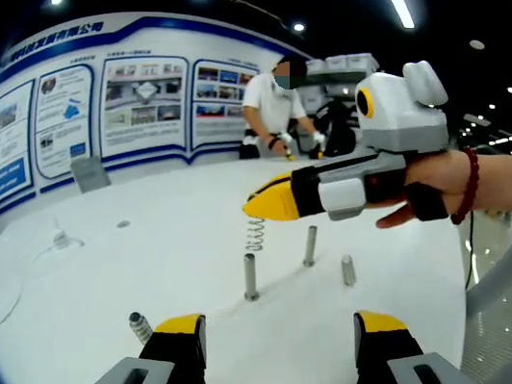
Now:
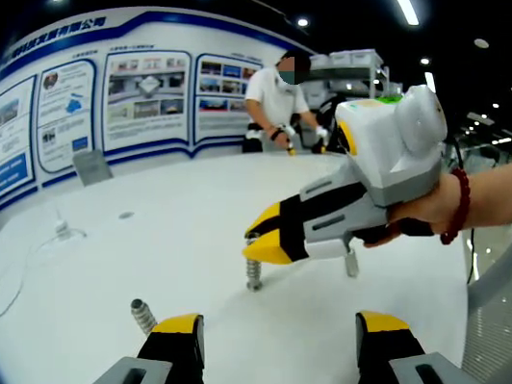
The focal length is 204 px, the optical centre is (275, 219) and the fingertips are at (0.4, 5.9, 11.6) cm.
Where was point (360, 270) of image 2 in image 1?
[357, 278]
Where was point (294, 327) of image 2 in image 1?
[292, 336]
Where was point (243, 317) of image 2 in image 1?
[241, 324]
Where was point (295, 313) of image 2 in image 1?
[293, 322]
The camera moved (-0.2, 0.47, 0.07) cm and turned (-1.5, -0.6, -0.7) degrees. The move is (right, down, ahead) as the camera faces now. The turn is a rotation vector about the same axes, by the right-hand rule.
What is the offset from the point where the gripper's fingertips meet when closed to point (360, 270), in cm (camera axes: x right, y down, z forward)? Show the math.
In image 1: (357, 278)
Lens distortion: small
With the camera's turn undone = (357, 278) rotated by (1.5, 0.6, 0.7) degrees = (358, 273)
Disparity in y = 273 − 270 = 3 px, too small to triangulate
Depth by eye ≈ 25.6 cm
Right of the camera ≈ 11.6 cm
Down from the camera ≈ 7.0 cm
Offset = (right, down, depth) − fingertips = (11.6, 7.0, 25.6) − (0.4, 5.9, 11.6) = (11.2, 1.1, 14.0) cm
Between the fingers? no
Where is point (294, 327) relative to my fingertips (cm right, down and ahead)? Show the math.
In image 1: (292, 336)
Lens distortion: too large to triangulate
Depth by eye ≈ 17.7 cm
Right of the camera ≈ 1.9 cm
Down from the camera ≈ 10.5 cm
Offset = (right, down, depth) − fingertips = (1.9, 10.5, 17.7) − (0.4, 5.9, 11.6) = (1.5, 4.6, 6.1) cm
Between the fingers? no
